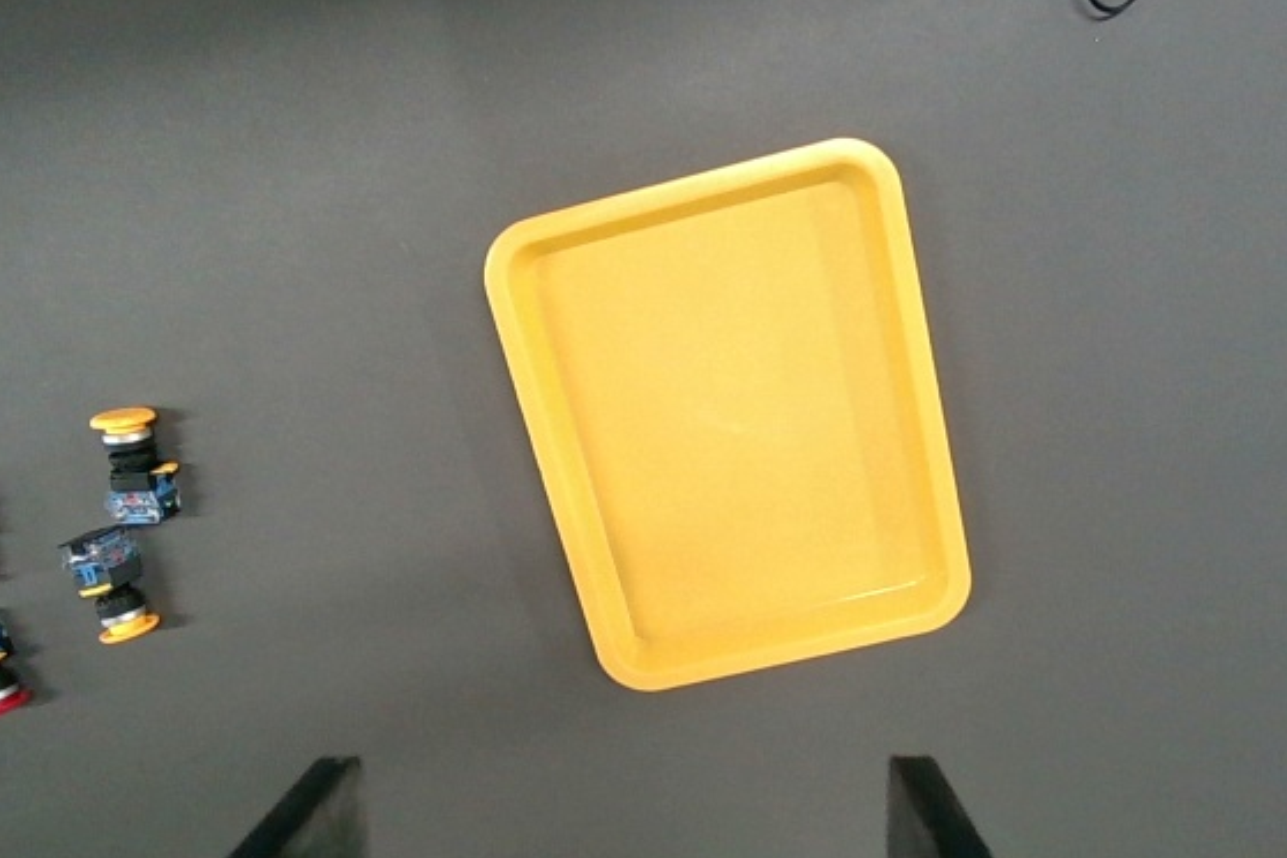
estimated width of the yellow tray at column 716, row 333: 10.4 inches.
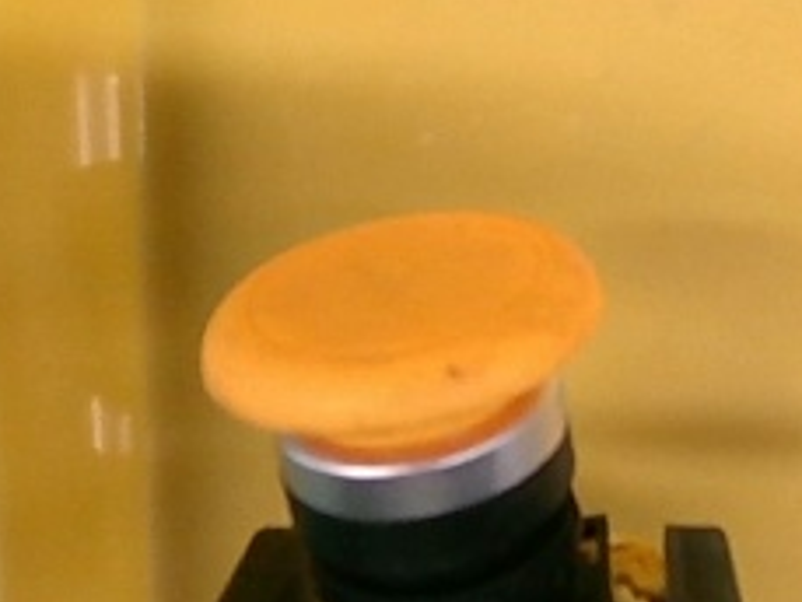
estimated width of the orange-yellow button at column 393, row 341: 1.5 inches.
